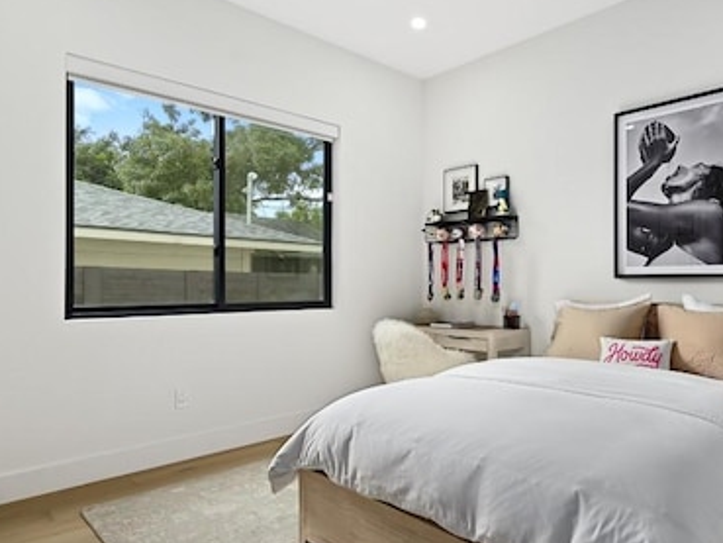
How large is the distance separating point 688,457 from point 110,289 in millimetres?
2981

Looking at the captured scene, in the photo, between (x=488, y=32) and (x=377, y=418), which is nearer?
(x=377, y=418)

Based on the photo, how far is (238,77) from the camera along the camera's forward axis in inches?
141

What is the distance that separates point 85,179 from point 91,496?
1612mm

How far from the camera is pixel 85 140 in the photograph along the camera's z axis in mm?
3190

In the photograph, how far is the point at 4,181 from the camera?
2862 millimetres

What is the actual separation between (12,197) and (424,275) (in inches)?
105

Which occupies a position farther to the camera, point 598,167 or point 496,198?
point 496,198

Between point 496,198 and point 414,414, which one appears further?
point 496,198

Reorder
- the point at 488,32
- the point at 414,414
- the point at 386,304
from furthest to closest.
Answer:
1. the point at 386,304
2. the point at 488,32
3. the point at 414,414

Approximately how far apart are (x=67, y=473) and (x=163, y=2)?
2.55m

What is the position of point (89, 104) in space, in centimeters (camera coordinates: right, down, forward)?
(-139, -87, 321)

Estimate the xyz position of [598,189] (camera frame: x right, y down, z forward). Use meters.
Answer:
(1.50, -0.52, 3.18)

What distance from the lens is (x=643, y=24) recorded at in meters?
2.97

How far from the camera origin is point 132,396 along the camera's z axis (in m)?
3.15

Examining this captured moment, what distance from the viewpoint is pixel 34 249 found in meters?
2.92

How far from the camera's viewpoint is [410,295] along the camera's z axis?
4.38m

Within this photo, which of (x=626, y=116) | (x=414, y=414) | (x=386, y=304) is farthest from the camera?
(x=386, y=304)

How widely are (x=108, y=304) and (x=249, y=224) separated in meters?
0.97

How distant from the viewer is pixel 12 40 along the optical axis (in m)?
2.90

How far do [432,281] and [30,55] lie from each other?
2777 mm

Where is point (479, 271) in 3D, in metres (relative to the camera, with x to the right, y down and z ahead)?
(0.90, 0.00, 3.93)

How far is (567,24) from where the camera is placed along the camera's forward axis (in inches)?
134
